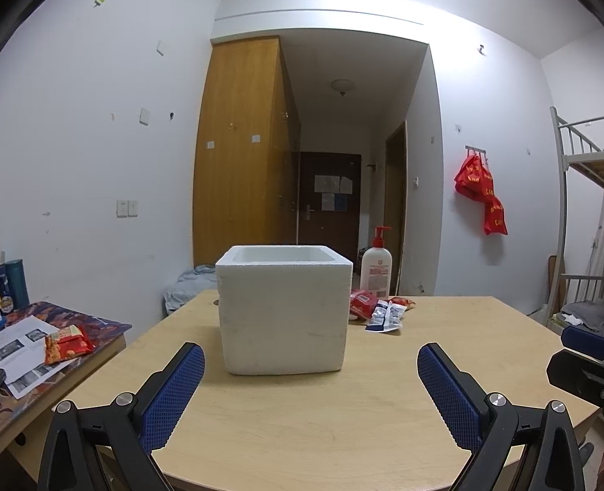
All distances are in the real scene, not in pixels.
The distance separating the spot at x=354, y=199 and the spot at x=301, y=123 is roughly 1.65 metres.
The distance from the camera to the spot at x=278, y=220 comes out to 2.45 metres.
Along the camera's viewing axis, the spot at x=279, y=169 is 2.31 metres out.
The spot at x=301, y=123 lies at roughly 4.17 metres from the camera.
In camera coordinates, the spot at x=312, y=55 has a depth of 2.00 metres.
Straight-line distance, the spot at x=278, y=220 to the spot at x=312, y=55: 1.73 metres.
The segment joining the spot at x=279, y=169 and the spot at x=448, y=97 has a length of 1.63 metres.
